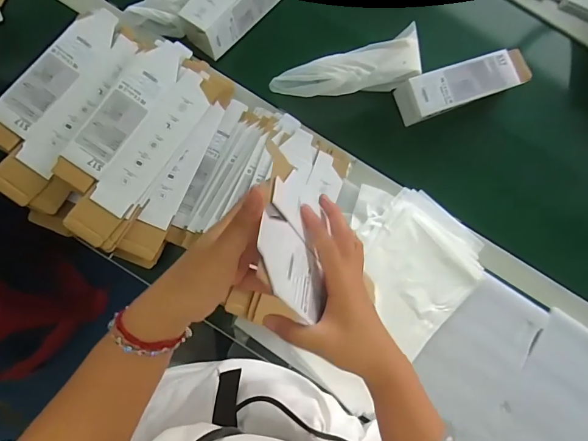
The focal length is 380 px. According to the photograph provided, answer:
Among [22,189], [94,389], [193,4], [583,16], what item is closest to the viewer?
[94,389]

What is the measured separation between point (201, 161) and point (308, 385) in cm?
34.6

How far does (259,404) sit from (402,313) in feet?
0.879

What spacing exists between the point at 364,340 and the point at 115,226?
1.162 ft

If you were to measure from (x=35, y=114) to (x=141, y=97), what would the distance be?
144 mm

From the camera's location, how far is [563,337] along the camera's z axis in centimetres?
57.0

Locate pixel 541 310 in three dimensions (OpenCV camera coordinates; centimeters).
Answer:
(38.1, 13.8, 58.8)

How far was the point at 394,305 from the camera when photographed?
1.871 ft

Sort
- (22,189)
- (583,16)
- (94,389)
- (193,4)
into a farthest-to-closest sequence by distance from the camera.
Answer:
(583,16) > (193,4) > (22,189) > (94,389)

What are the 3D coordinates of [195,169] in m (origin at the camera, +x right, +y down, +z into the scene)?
(-0.144, -0.075, 0.559)

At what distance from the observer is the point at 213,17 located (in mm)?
565

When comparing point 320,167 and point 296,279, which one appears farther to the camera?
point 320,167

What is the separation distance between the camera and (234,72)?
2.098ft

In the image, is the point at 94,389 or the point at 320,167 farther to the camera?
the point at 320,167

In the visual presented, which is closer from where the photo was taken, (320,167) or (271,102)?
(320,167)

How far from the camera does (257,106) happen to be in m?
0.605

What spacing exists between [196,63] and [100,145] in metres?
0.183

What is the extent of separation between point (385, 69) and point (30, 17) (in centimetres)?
59.5

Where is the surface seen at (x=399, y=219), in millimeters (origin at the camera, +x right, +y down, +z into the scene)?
(162, -1, 589)

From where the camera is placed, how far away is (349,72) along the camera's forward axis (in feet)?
1.831

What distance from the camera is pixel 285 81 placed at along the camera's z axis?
0.600 m

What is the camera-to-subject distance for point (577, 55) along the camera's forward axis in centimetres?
78.1

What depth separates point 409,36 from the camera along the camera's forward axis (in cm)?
60.2
